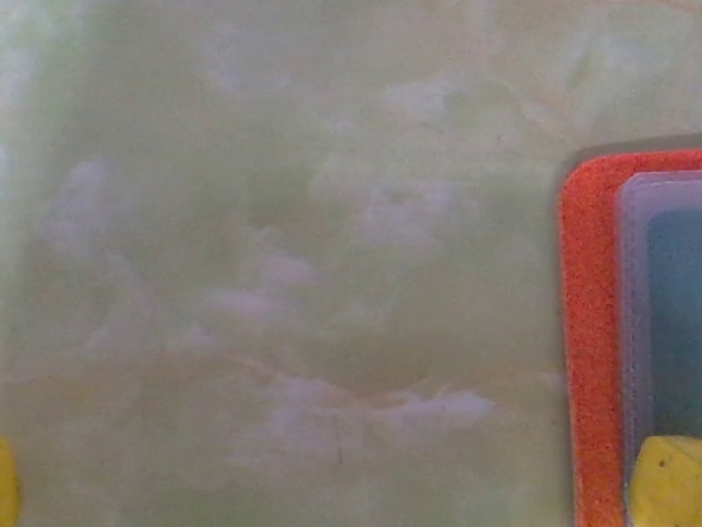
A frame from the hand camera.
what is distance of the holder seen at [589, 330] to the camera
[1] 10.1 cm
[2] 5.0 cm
[1] 10.1 cm
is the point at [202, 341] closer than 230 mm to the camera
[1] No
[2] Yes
[2] Yes
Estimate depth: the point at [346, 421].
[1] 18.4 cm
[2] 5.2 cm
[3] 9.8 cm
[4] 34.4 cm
[3] 9.8 cm
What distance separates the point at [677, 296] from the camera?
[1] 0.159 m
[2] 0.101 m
[2] 0.101 m
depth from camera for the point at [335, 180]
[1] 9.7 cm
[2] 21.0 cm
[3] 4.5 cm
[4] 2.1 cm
[1] 9.7 cm
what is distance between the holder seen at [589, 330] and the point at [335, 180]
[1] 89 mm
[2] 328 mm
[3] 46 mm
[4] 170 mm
[3] 46 mm
